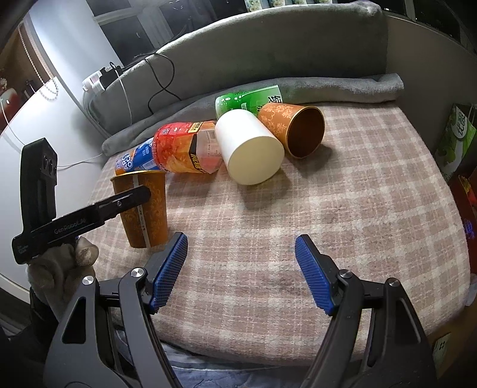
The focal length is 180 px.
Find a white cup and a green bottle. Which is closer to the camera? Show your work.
White cup: at (252, 154), depth ≈ 20.9 cm
Green bottle: at (252, 100), depth ≈ 28.5 cm
Depths: 20.9 < 28.5
Closer: white cup
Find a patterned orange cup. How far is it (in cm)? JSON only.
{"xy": [298, 127], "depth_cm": 25.7}
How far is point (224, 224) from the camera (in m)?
0.23
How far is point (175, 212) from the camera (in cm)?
27.1
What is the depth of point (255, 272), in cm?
18.0
